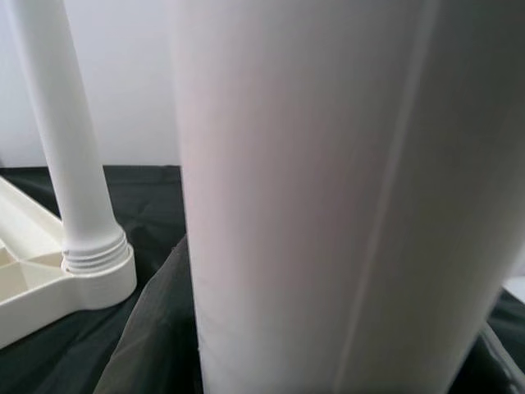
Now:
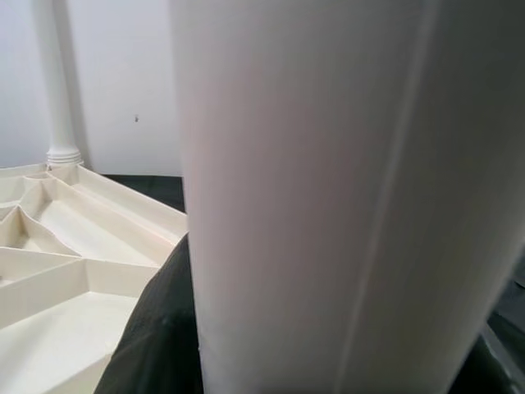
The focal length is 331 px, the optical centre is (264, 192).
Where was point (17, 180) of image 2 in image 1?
out of view
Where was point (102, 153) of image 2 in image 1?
[20, 148]
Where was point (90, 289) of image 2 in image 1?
out of view
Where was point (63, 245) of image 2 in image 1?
out of view
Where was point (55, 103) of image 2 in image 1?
out of view
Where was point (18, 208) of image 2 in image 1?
out of view
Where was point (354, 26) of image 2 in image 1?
out of view
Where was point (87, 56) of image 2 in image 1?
out of view
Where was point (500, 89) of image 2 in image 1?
out of view
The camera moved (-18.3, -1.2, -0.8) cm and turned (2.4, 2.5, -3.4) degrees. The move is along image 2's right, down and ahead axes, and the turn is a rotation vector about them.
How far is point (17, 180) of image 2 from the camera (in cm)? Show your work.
Same point in image 1: out of view, so can't triangulate
Depth: about 50.3 cm
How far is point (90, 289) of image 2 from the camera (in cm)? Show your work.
Same point in image 1: out of view, so can't triangulate
Depth: about 29.3 cm
